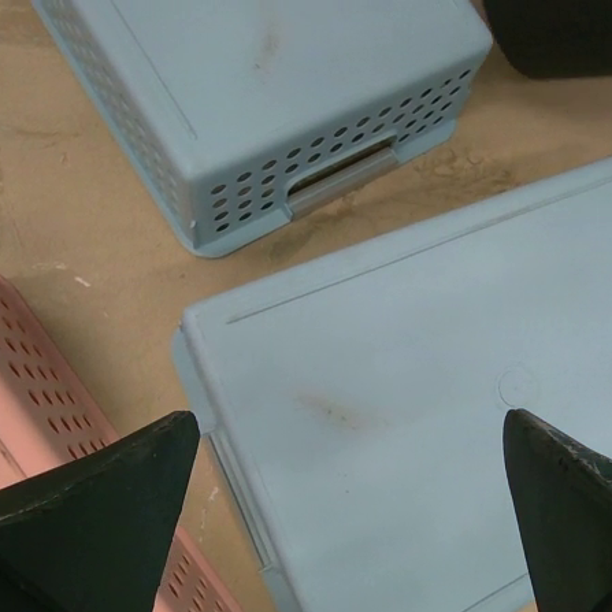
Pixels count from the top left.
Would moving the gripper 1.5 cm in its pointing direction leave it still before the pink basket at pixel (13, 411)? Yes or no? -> Yes.
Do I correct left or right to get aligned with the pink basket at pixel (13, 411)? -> Left, that's it.
